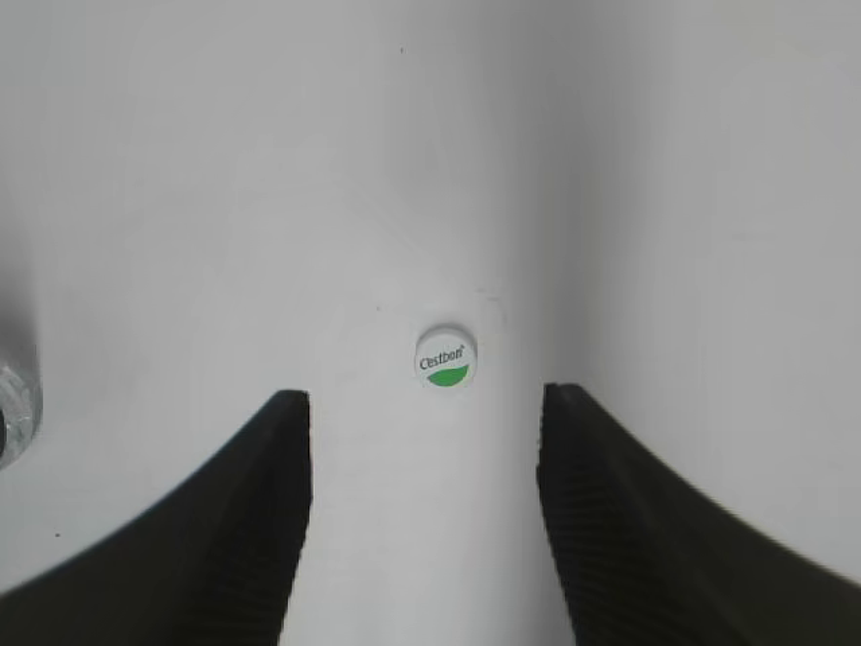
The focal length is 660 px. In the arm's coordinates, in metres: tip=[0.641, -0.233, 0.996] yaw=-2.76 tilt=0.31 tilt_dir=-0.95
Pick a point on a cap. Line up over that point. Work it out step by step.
Cap: pixel (444, 354)
Going straight down, the gripper lands at: (449, 297)
Offset right in the picture ≈ -0.003 m
Offset up in the picture ≈ -0.028 m
Picture right, in the arm's axes = (cos(yaw), sin(yaw)) = (cos(-2.76), sin(-2.76)) = (-0.928, -0.372)
Picture up, in the arm's axes = (-sin(yaw), cos(yaw)) = (0.372, -0.928)
Move = offset right × picture right + offset up × picture up = -0.003 × (-0.928, -0.372) + (-0.028) × (0.372, -0.928) = (-0.008, 0.027) m
Goal = tip + move = (0.641, -0.233) + (-0.008, 0.027) = (0.633, -0.206) m
Distance to move = √((-0.008)² + 0.027²) = 0.028 m
Lined up before the move (within 0.02 m)? 0.028 ≥ 0.02, so no
